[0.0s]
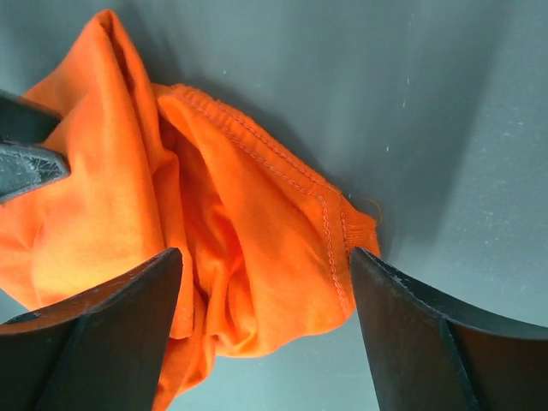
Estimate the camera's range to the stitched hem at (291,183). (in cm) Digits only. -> 14.8
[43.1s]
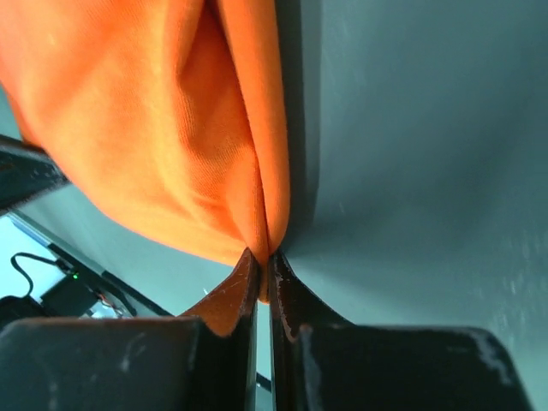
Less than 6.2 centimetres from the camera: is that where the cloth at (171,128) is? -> no
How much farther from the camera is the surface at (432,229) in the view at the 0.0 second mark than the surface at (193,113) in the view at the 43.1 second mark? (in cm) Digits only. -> 4.5
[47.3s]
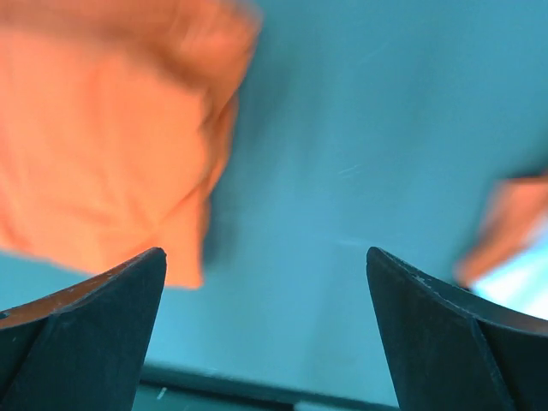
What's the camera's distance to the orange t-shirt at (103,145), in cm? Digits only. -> 23.1
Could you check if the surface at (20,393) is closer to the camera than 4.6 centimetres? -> no
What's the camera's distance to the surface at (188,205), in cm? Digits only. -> 24.6
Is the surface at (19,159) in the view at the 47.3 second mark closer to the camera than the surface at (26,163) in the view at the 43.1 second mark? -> no
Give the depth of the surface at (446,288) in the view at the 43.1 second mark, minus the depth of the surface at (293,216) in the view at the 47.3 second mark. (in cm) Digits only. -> -17.9
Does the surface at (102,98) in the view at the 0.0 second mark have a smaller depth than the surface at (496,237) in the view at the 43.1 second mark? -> no
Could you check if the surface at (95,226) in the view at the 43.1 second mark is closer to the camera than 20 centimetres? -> no
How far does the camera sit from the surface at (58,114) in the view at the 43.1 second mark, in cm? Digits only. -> 16.3
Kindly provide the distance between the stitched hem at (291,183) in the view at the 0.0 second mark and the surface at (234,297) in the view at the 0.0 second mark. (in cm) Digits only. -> 6.9
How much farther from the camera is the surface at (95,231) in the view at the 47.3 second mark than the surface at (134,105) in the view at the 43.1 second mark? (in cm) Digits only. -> 12.6
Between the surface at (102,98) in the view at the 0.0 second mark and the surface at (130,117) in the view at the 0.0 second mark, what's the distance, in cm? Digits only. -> 1.4
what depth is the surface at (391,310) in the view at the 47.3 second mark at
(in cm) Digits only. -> 12.0
